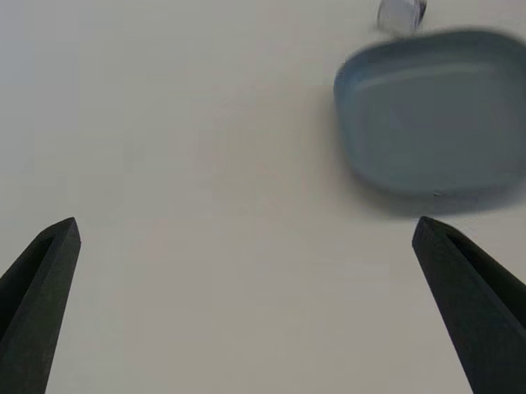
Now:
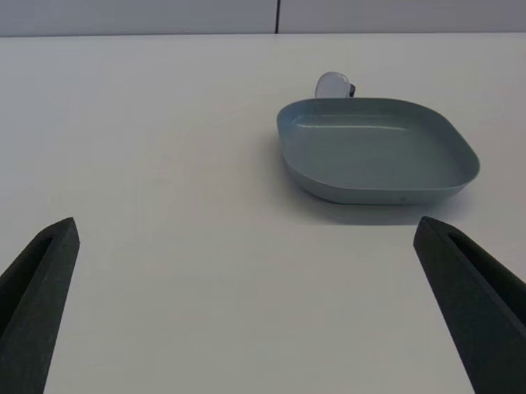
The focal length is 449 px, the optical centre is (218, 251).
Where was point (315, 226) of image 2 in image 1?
[380, 227]
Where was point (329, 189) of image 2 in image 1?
[394, 189]
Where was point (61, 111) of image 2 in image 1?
[106, 86]
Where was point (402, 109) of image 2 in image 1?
[486, 43]
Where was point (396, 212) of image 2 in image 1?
[470, 199]
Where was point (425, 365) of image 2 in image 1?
hidden
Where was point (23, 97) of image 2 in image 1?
[64, 67]
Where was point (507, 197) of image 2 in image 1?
out of view
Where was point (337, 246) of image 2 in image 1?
[403, 252]
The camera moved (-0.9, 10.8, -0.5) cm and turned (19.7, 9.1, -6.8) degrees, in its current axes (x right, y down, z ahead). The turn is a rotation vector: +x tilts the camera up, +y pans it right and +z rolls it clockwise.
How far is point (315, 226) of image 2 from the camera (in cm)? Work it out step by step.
In image 1: (380, 227)
Lens distortion: small
Without the rotation = (380, 227) rotated by (-19.7, -9.1, 6.8) degrees = (301, 398)
Shift in y = 398 − 226 = 172 px
Pixels from centre = 398 − 251 = 147 px
Depth = (focal length × move down − pixels from centre × move ahead) ÷ shift = (449 × 10.8 − 147 × (-0.5)) ÷ 172 = (4849.2 − (-73.5)) ÷ 172 = 4922.7 ÷ 172 = 28.6 cm
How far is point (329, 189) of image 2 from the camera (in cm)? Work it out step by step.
In image 1: (394, 189)
Lens distortion: small
Without the rotation = (394, 189) rotated by (-19.7, -9.1, 6.8) degrees = (315, 361)
Shift in y = 361 − 189 = 172 px
Pixels from centre = 361 − 251 = 110 px
Depth = (focal length × move down − pixels from centre × move ahead) ÷ shift = (449 × 10.8 − 110 × (-0.5)) ÷ 172 = (4849.2 − (-55)) ÷ 172 = 4904.2 ÷ 172 = 28.5 cm
